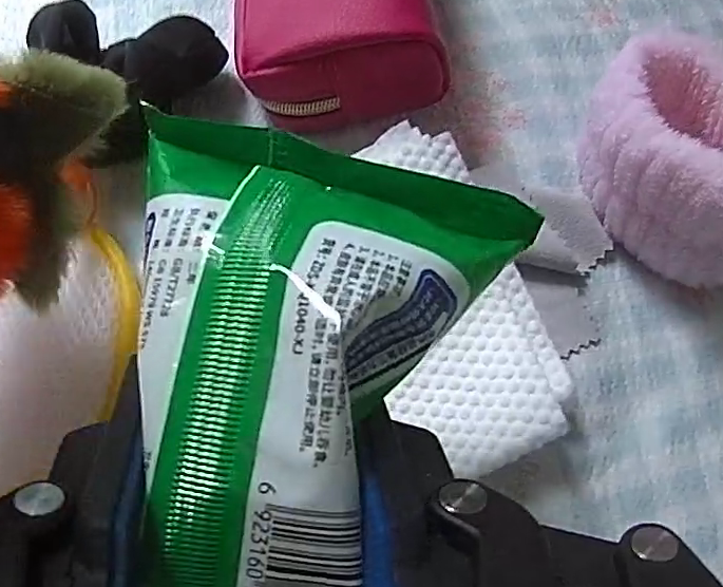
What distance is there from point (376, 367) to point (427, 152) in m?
0.103

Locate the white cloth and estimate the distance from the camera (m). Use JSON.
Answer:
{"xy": [475, 367], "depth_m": 0.173}

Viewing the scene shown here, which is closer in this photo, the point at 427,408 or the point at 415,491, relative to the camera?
the point at 415,491

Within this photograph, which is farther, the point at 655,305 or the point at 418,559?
the point at 655,305

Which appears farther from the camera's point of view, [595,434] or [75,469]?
[595,434]

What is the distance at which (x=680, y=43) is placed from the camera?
17.7cm

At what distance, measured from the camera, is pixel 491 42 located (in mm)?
233

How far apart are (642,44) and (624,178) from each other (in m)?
0.044

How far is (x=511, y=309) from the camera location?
0.578 ft

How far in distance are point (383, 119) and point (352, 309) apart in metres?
0.139

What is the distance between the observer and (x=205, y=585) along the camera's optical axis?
0.085 metres

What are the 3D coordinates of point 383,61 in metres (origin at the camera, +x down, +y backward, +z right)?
(-0.069, -0.188, 0.008)

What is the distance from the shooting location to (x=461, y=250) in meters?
0.107

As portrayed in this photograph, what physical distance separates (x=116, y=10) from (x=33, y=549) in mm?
248

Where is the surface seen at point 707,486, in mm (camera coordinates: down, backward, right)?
(59, -168, 105)

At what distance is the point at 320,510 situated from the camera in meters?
0.088

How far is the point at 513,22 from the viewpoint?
237mm

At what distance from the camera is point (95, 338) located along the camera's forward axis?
0.178m
